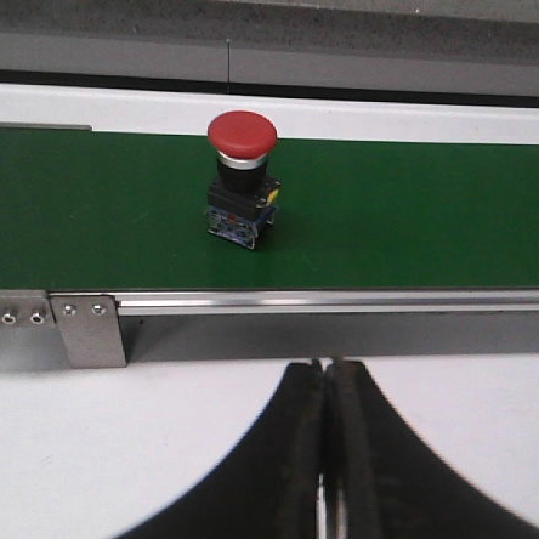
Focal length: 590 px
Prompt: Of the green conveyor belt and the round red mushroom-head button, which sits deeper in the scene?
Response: The green conveyor belt.

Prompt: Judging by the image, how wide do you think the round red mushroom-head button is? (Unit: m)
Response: 0.036 metres.

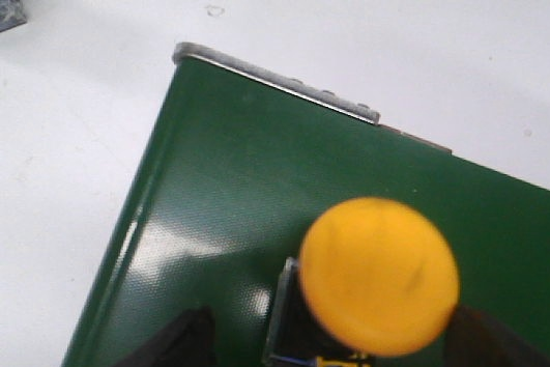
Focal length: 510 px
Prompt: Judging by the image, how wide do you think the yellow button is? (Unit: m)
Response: 0.044 metres.

